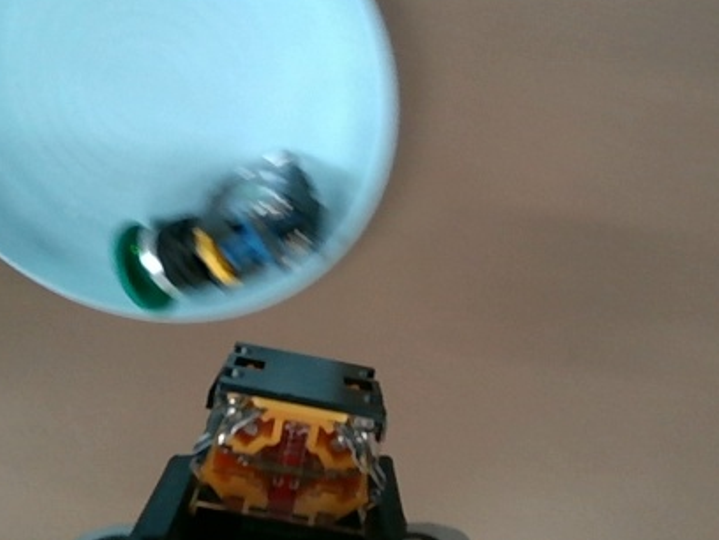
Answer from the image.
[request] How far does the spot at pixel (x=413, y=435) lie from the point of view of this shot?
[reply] 34.3cm.
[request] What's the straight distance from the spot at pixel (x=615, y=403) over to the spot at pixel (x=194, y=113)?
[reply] 23.0cm.
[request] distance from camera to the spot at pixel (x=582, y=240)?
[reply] 28.2cm.
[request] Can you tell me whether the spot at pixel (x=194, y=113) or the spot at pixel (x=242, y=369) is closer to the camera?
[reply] The spot at pixel (x=242, y=369).
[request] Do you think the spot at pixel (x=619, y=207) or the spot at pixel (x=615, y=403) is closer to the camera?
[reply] The spot at pixel (x=619, y=207).
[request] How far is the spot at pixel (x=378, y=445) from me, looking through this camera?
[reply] 14.2cm.
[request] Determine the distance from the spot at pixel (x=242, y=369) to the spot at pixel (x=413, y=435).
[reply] 21.3cm.
